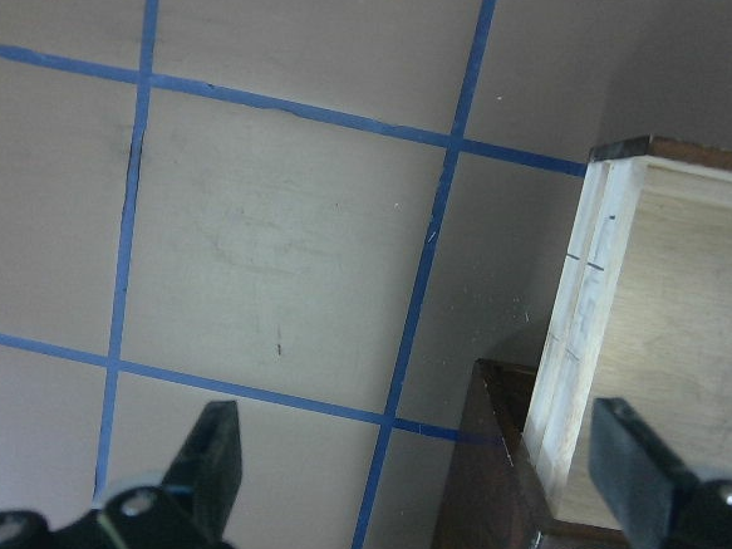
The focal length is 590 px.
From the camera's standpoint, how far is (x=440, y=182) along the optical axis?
1.449ft

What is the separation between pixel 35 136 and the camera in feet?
1.47

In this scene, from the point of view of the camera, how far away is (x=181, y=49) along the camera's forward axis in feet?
1.40

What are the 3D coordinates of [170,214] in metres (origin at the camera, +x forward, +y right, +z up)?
(0.458, -0.152, 0.047)

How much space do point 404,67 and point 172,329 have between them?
27.6 cm

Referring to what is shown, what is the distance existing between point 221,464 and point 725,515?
0.10 metres

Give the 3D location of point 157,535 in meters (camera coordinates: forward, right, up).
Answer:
(0.091, -0.032, -0.040)

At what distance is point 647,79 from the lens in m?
0.42

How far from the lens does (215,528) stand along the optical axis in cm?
12.5

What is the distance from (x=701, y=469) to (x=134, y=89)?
1.490 ft

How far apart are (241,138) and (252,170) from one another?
25 mm

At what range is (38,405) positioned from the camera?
0.51 metres

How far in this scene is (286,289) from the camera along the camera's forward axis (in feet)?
1.54

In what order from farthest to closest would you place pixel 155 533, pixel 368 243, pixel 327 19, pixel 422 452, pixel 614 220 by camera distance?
pixel 422 452 → pixel 368 243 → pixel 327 19 → pixel 614 220 → pixel 155 533

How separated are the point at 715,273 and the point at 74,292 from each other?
0.46 metres

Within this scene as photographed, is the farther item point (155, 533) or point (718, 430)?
point (718, 430)

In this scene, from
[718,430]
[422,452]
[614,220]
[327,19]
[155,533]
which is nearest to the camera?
[155,533]

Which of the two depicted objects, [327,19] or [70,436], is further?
[70,436]

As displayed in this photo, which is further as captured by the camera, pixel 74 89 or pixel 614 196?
pixel 74 89

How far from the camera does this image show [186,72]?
0.43m

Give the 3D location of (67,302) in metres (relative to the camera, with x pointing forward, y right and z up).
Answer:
(0.481, -0.243, -0.022)

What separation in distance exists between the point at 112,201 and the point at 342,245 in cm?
18.2

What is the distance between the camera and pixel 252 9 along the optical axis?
418 millimetres
